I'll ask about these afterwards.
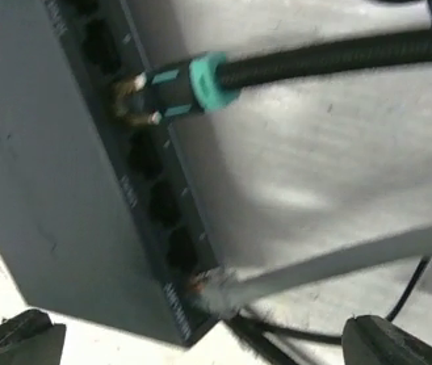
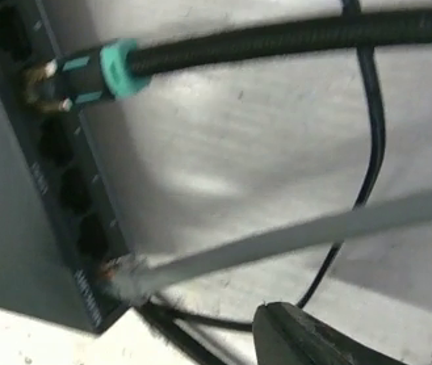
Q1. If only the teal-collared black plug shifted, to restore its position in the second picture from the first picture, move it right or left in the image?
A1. Left.

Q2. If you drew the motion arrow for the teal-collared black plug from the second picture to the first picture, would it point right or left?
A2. Right.

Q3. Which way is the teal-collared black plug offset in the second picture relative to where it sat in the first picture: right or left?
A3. Left.

